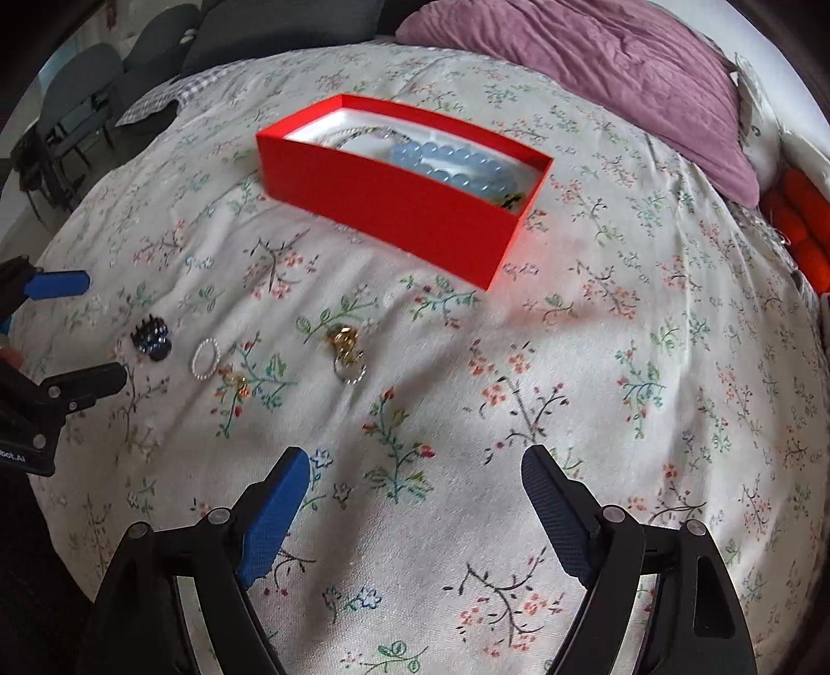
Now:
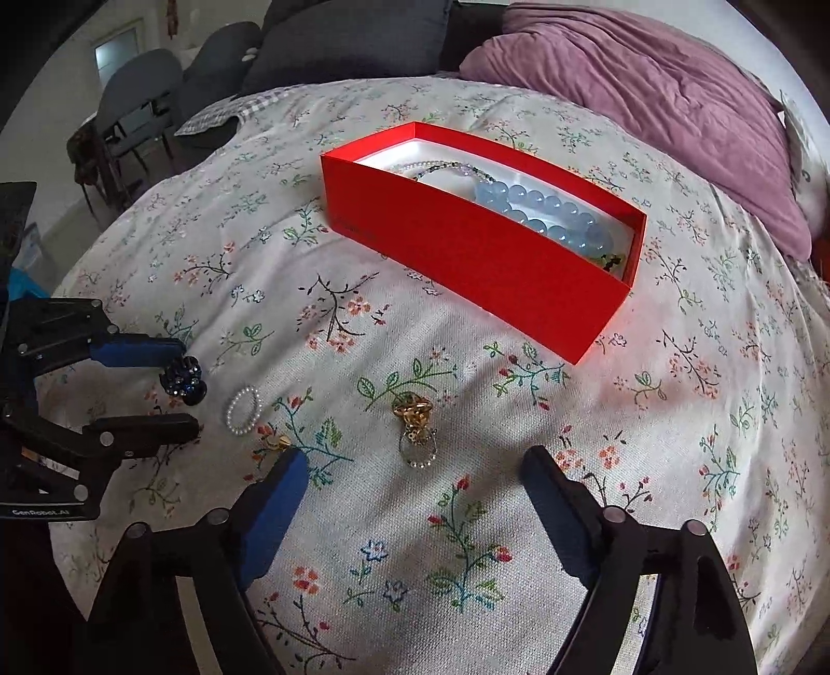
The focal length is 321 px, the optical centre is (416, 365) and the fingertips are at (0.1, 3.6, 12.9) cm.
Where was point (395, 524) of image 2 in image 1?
[336, 434]
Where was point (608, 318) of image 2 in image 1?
[507, 248]
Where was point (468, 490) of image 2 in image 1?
[393, 399]
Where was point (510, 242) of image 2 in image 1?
[418, 192]
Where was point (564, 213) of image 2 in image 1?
[473, 163]
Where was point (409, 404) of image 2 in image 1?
[339, 333]
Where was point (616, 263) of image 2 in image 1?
[515, 201]
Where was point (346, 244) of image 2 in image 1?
[282, 209]
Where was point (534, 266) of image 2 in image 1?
[440, 210]
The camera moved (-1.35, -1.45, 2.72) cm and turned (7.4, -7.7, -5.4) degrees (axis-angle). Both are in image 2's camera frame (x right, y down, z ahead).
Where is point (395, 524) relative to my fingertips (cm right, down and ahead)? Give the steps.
In image 1: (336, 434)
Lens distortion: too large to triangulate
Depth by eye ≈ 11.1 cm
Right of the camera ≈ -0.8 cm
Down from the camera ≈ 6.0 cm
Offset = (right, down, depth) - fingertips = (-0.8, 6.0, 11.1) - (0.1, 3.6, 12.9) = (-0.9, 2.4, -1.8) cm
Would the fingertips close on that exact spot? no
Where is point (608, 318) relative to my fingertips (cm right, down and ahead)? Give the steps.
In image 1: (507, 248)
Lens distortion: too large to triangulate
Depth by eye ≈ 11.7 cm
Right of the camera ≈ 8.1 cm
Down from the camera ≈ -2.0 cm
Offset = (right, down, depth) - fingertips = (8.1, -2.0, 11.7) - (0.1, 3.6, 12.9) = (8.0, -5.6, -1.2) cm
Would the fingertips close on that exact spot? no
